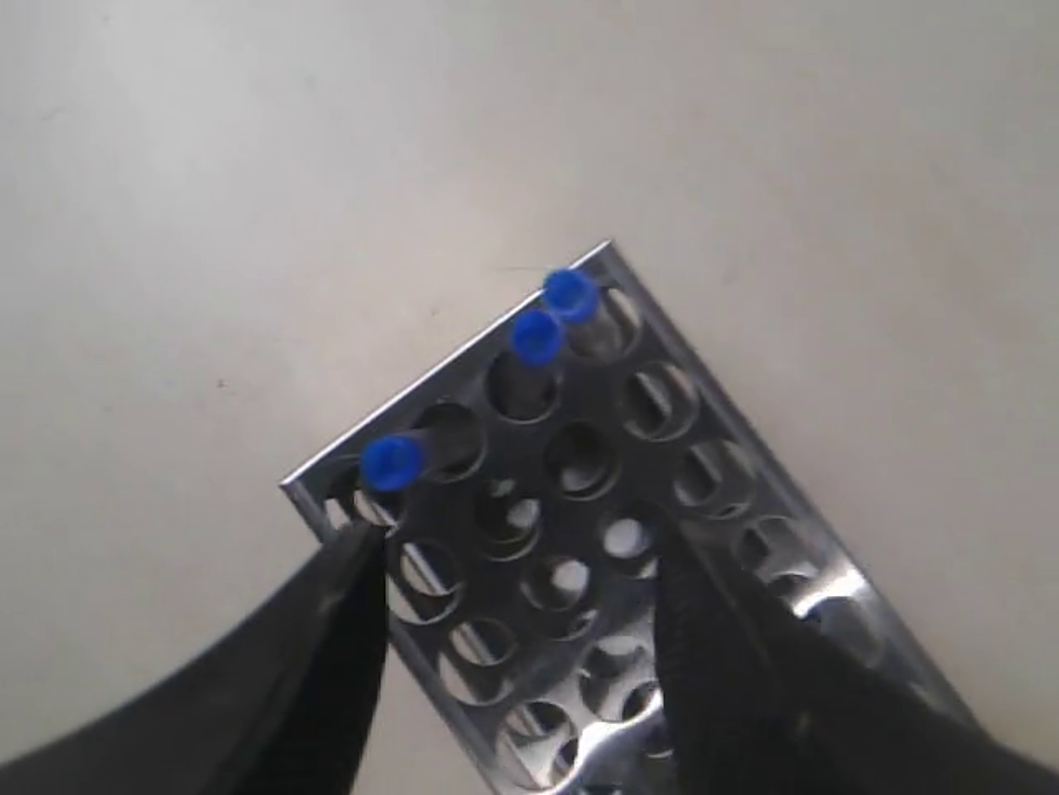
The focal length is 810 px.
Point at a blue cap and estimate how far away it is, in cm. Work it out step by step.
Position in the image: (391, 459)
Endpoints: (392, 436), (392, 491)
Size in pixels = 491 - 436 = 55 px
Physical size ≈ 1.2 cm
Depth = focal length * physical size / size in pixels = 810 * 1.2 / 55 = 17.7 cm
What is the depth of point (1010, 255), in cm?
30.5
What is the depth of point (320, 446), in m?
0.302
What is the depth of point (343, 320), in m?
0.307
